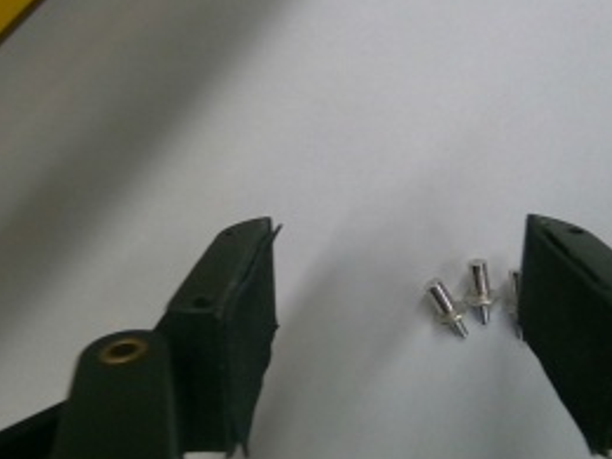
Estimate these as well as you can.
- Locate any pins with one point. Write "NOT_FOUND" for anything that's not in the picture.
- (481, 285)
